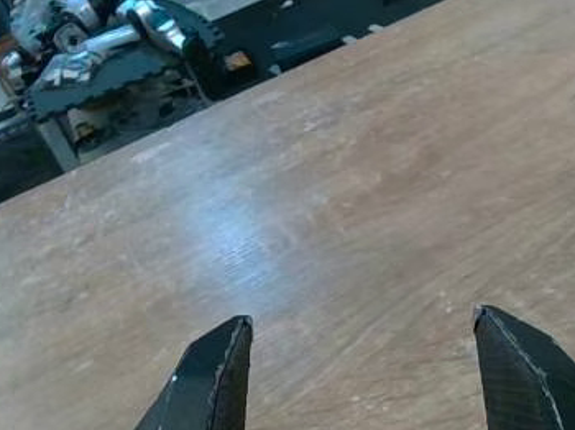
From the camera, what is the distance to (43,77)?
1815mm

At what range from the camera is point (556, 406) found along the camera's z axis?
0.076 meters

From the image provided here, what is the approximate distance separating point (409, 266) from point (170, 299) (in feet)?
0.393

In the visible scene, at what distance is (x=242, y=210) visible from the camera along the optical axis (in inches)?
14.97

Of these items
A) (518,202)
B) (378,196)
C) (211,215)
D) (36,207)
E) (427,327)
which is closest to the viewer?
(427,327)

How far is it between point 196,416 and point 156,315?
0.814 ft

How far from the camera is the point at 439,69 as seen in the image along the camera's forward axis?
1.487 feet

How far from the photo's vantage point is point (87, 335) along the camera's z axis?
325 millimetres

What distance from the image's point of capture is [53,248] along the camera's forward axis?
418 millimetres

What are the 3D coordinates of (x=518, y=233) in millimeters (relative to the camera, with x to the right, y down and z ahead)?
(98, 8, 280)

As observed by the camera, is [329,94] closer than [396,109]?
No

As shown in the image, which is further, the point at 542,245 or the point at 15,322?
the point at 15,322

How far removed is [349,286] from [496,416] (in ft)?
0.637

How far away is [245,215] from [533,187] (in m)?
0.154

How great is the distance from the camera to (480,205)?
0.306 metres

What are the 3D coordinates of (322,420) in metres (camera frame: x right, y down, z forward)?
(0.012, 0.072, 0.230)

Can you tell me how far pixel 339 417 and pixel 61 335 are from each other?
16.7cm

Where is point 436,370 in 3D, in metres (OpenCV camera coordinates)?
(0.052, 0.055, 0.231)

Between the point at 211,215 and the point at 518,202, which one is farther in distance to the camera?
the point at 211,215

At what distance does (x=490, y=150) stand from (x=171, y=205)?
191 millimetres

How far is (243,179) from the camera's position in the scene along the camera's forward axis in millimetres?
412

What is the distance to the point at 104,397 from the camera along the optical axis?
0.923ft

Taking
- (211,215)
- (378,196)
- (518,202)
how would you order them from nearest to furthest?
(518,202) < (378,196) < (211,215)
